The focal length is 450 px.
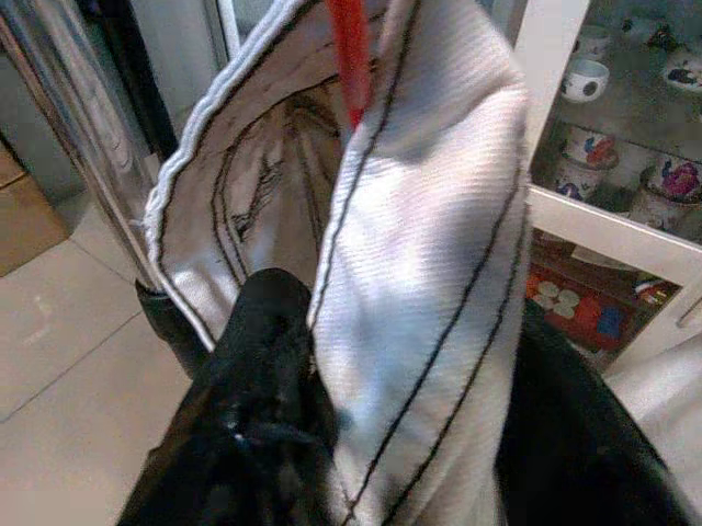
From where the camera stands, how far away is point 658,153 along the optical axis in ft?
1.90

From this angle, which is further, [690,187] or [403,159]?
[690,187]

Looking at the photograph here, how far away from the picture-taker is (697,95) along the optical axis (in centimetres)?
51.2

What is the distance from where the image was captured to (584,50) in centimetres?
51.1

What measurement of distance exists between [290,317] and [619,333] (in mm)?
882

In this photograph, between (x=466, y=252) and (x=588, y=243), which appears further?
(x=588, y=243)

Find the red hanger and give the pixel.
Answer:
(351, 56)

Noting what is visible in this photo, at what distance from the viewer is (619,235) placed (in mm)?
578

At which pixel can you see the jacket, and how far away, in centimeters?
[428, 252], 5.9 centimeters

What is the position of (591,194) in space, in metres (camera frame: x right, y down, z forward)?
(0.338, -0.092, 0.620)

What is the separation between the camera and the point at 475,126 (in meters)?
0.06

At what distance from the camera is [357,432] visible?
6.2 centimetres

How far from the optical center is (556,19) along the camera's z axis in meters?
0.46

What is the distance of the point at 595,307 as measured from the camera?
2.642ft

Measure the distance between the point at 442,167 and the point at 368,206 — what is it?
12 mm

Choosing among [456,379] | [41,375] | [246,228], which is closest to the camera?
[456,379]

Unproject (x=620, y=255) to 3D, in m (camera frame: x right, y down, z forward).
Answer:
(0.362, -0.006, 0.594)
